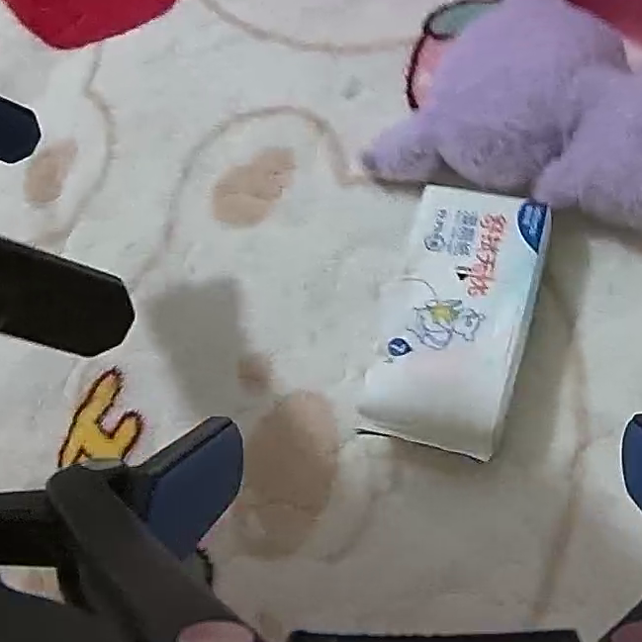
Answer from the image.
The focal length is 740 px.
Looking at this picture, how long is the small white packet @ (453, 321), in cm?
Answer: 8.0 cm.
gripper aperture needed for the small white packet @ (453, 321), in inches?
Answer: Around 1.8 in across.
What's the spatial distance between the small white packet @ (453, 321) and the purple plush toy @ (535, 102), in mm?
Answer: Around 74 mm, point to point.
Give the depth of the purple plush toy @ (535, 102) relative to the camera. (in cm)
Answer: Around 22.9 cm.
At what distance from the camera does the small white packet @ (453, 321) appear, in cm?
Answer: It's about 21.8 cm away.
